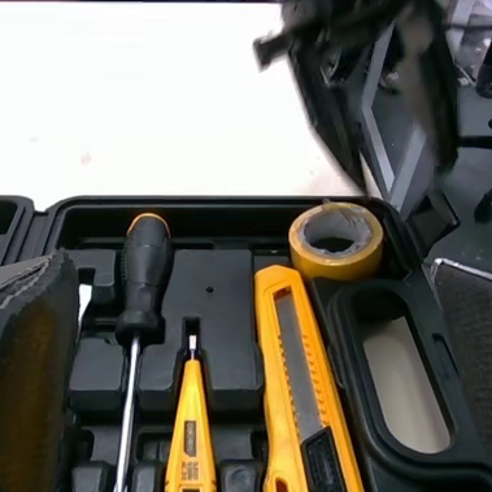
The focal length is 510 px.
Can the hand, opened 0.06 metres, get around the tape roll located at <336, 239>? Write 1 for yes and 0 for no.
1

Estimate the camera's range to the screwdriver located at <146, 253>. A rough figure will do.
~0.25 metres

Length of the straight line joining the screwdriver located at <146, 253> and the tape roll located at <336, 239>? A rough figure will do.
~0.10 metres

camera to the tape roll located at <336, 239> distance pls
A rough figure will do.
~0.26 metres

